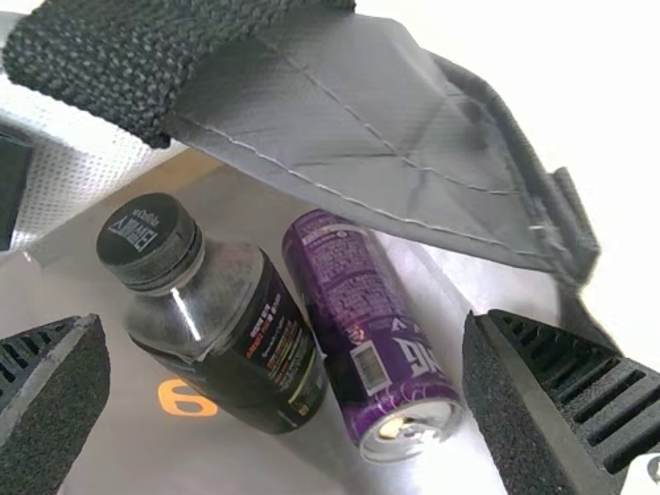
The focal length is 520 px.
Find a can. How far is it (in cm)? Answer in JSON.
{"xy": [368, 326], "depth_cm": 27.1}
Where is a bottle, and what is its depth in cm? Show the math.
Pixel: (210, 326)
Opposite edges: (170, 369), (262, 250)
Apparent size = √((262 - 170)² + (369 - 250)²) = 150 px
Actual size ≈ 7.1 cm
Distance = focal length × actual size / apparent size = 520 × 7.1 / 150 = 24.6 cm
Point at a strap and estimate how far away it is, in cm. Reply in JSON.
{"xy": [152, 57], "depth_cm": 7.5}
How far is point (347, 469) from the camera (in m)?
0.29
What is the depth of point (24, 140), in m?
0.10
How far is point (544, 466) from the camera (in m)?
0.07
